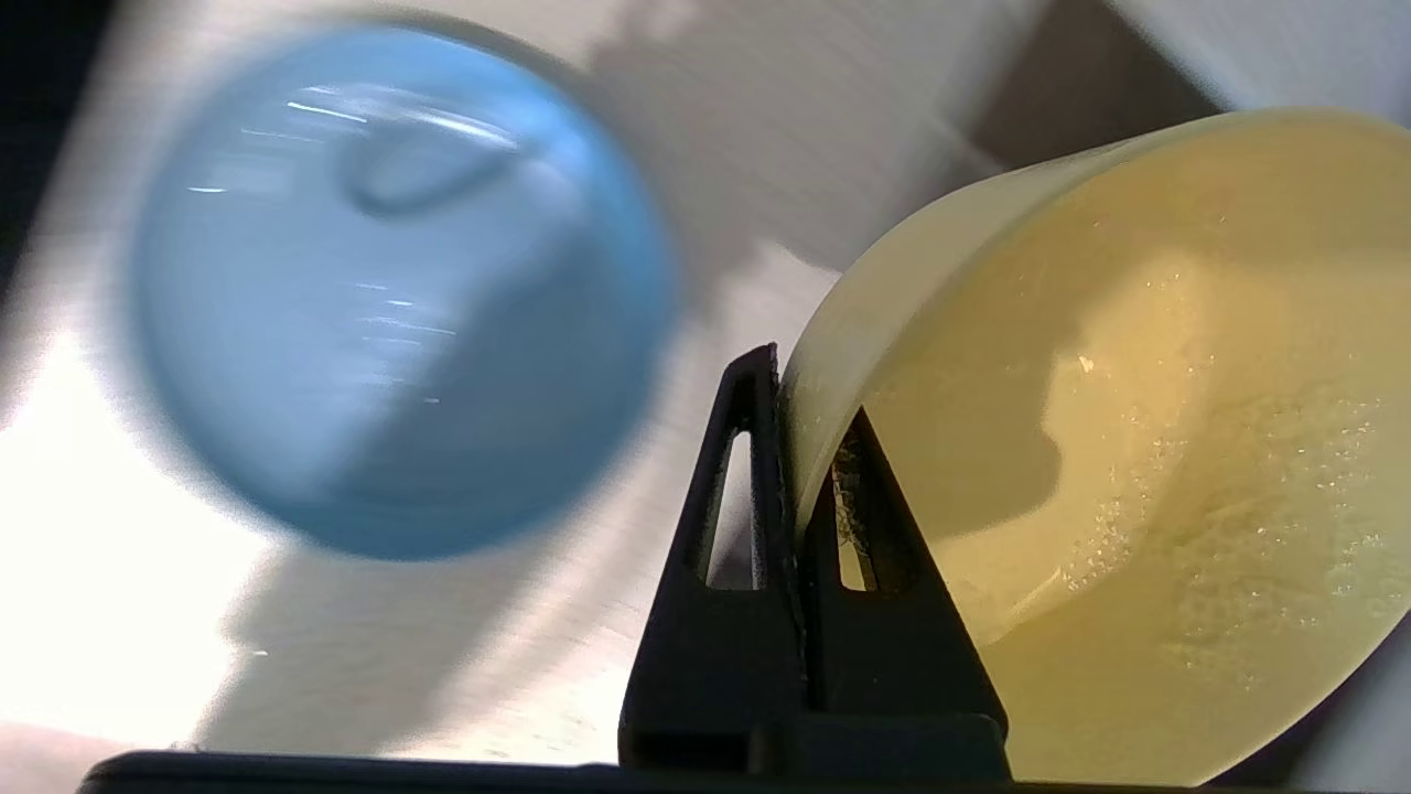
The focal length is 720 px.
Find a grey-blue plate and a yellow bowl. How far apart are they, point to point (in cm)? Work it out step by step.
Grey-blue plate: at (398, 286), depth ≈ 28.7 cm
Yellow bowl: at (1158, 440), depth ≈ 16.1 cm
Gap in the image plane ≈ 23.3 cm
Depth gap = 28.7 - 16.1 = 12.6 cm
Distance = sqrt(gap in the image plane^2 + depth gap^2) = sqrt(23.3^2 + 12.6^2) = 26.5 cm
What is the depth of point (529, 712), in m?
0.349
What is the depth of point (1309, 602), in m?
0.144
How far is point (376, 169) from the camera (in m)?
0.276
